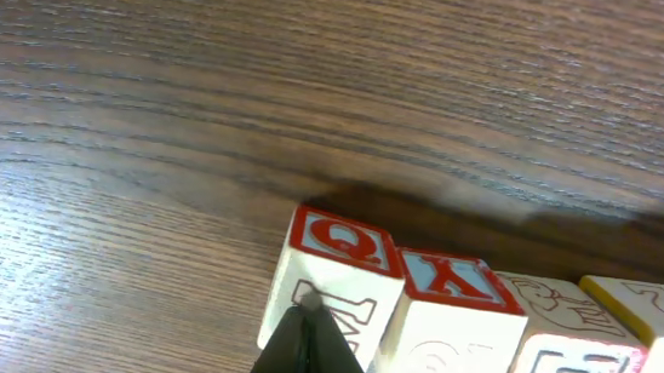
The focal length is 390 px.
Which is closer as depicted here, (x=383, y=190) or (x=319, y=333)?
(x=319, y=333)

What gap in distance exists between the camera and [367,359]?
9.9cm

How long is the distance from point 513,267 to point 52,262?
0.493ft

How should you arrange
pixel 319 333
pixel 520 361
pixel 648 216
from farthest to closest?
pixel 648 216 > pixel 520 361 > pixel 319 333

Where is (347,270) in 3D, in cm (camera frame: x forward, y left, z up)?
(9.3, -0.3, -2.0)

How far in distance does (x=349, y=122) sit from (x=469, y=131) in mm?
34

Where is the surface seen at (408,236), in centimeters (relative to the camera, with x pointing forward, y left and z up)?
(12.3, -2.3, -1.5)

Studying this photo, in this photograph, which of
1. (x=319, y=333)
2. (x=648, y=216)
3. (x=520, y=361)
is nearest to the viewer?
(x=319, y=333)

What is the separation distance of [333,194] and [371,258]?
2.6 centimetres

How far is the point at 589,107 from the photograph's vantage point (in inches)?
4.40

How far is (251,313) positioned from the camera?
0.131m

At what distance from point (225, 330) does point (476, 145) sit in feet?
0.330

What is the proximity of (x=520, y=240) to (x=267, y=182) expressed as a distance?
0.079 m

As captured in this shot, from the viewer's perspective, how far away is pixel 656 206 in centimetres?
12.0

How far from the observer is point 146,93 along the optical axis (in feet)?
0.359

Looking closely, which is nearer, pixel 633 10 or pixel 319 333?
pixel 319 333

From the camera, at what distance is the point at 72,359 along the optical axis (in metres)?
0.137

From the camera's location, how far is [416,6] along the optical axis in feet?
0.340

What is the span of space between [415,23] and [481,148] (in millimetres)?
40

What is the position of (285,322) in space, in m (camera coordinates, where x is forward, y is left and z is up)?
(0.082, 0.010, -0.029)

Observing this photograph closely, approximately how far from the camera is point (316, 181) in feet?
0.386

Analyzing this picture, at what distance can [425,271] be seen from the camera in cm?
10.9

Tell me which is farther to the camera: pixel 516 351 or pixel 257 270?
pixel 257 270
